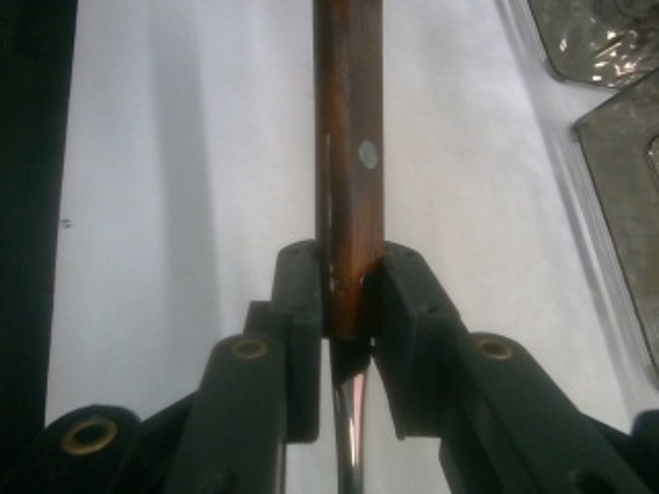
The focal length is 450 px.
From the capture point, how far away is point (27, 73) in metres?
0.216

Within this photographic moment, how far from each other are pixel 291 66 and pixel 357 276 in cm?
13.5

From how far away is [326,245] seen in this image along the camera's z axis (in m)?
0.084

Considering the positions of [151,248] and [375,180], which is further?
[151,248]

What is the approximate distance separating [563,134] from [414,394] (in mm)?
234

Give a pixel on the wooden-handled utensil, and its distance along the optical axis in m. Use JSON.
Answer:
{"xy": [349, 155], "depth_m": 0.080}

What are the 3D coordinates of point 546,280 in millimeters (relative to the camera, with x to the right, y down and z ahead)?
(99, 16, 210)

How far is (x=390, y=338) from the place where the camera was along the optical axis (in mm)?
79

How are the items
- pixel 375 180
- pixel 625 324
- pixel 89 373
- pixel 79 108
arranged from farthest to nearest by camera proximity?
pixel 625 324 > pixel 79 108 > pixel 89 373 > pixel 375 180

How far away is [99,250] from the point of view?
0.431 feet

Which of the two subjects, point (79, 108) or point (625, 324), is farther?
point (625, 324)

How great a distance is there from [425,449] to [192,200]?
0.117 metres

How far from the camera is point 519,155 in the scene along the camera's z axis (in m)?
0.232

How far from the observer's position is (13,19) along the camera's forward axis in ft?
0.752

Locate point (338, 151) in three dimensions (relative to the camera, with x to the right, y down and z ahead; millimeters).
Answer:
(2, -17, 80)

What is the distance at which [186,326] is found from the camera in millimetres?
135

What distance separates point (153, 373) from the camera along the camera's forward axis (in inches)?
4.99

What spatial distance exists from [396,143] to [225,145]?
0.077 metres
